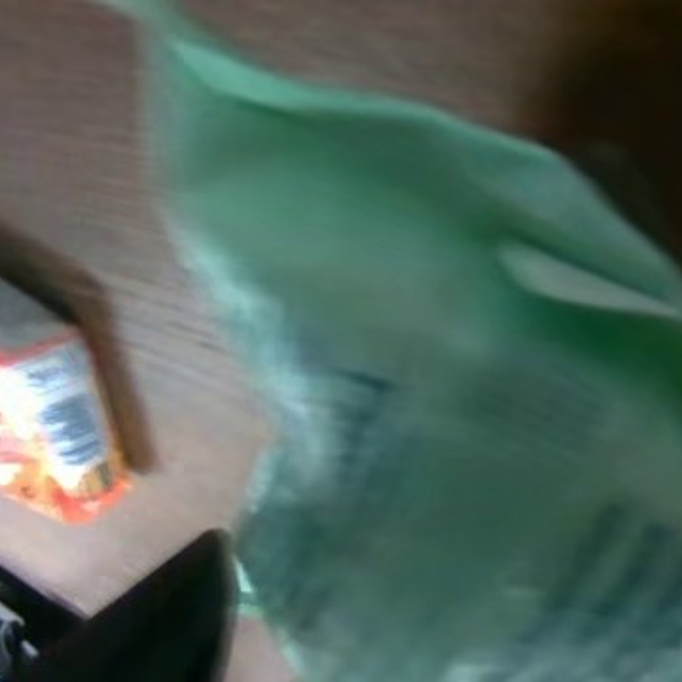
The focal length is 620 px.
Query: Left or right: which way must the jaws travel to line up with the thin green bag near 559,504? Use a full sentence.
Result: Aligning the TCP with the thin green bag near 559,504 requires a shift to the right.
